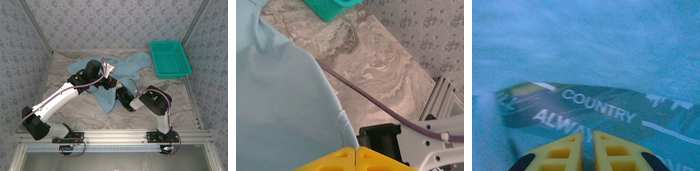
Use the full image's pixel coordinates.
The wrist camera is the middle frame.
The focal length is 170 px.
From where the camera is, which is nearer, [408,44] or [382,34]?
[382,34]

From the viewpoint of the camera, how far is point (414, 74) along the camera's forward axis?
0.591 meters

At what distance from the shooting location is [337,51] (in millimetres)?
473

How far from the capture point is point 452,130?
0.174m

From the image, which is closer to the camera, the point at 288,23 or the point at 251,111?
the point at 251,111

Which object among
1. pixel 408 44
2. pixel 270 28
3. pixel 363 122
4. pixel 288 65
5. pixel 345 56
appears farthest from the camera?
pixel 408 44

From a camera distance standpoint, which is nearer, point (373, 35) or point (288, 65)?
point (288, 65)

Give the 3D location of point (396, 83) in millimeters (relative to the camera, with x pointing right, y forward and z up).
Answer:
(142, 528, 6)

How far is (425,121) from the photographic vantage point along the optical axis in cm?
19.7

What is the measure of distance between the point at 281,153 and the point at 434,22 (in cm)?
60.2

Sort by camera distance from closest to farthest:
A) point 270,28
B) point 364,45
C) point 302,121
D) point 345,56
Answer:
point 302,121 < point 270,28 < point 345,56 < point 364,45

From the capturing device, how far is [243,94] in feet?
0.947

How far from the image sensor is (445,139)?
0.175m

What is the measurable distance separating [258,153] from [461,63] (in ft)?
2.180

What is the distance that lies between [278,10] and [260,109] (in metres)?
0.280

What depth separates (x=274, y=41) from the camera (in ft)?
1.104

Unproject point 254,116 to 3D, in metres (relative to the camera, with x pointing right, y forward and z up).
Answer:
(-0.155, 0.276, -0.050)

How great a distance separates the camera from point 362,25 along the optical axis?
0.568 metres

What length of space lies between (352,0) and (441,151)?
1.235 feet

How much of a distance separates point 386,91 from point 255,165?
36.2 centimetres

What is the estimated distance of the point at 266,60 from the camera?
0.322 meters

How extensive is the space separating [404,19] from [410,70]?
19.7 centimetres

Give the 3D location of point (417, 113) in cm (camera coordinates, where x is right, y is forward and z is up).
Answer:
(20.5, 51.7, -8.6)
